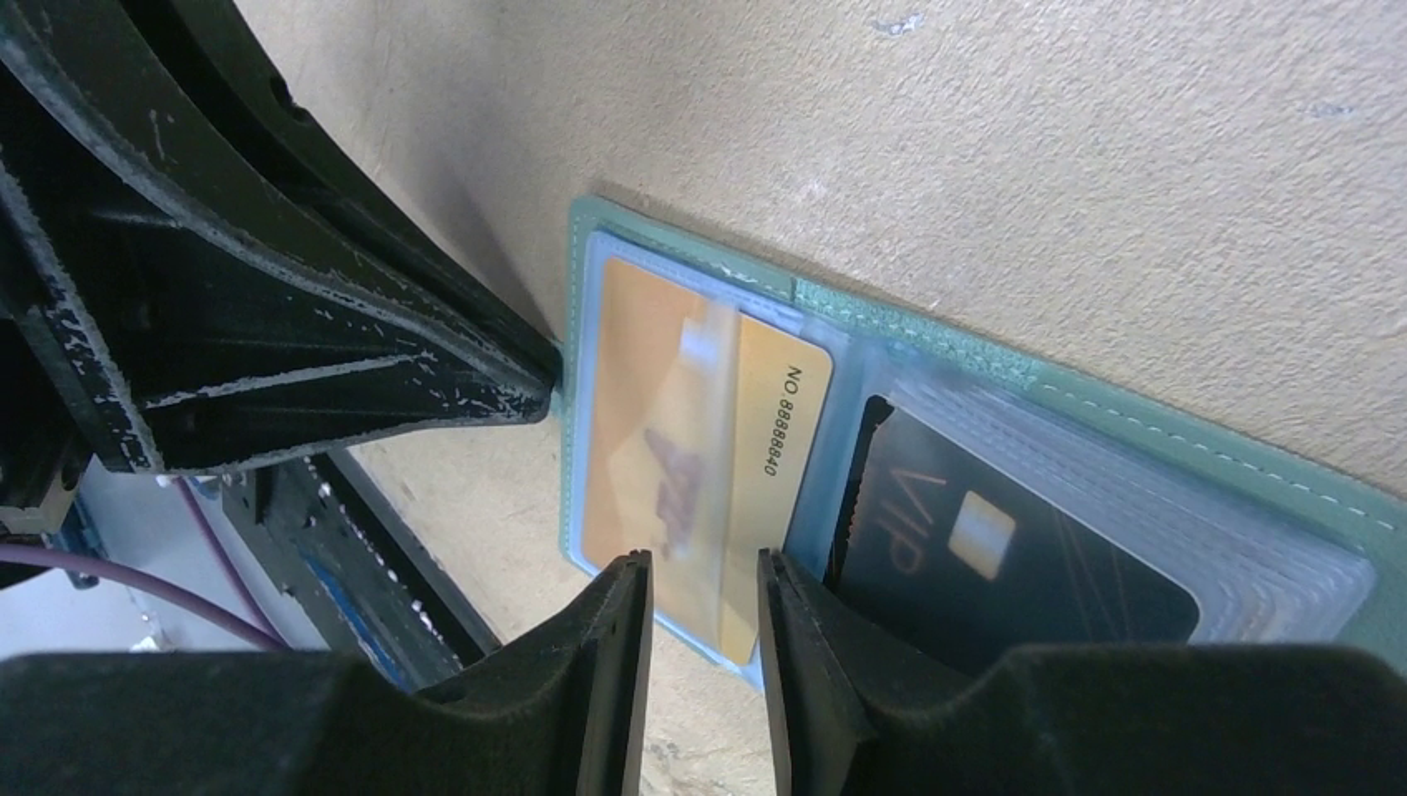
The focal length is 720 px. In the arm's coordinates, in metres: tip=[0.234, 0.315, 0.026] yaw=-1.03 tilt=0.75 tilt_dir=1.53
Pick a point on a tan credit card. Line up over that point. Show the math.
Tan credit card: at (710, 382)
Going straight down, the gripper lands at: (742, 555)
Error right in the picture ≈ -0.007 m
Error up in the picture ≈ 0.038 m
Picture right, in the arm's axes = (cos(yaw), sin(yaw)) = (cos(-1.03), sin(-1.03)) = (0.515, -0.857)
Picture up, in the arm's axes = (-sin(yaw), cos(yaw)) = (0.857, 0.515)
Move = error right × picture right + error up × picture up = -0.007 × (0.515, -0.857) + 0.038 × (0.857, 0.515) = (0.029, 0.026) m
Target = tip + move = (0.234, 0.315) + (0.029, 0.026) = (0.263, 0.341) m
Length of the move = √(0.029² + 0.026²) = 0.039 m
Lined up before the move (within 0.02 m)? 0.039 ≥ 0.02, so no
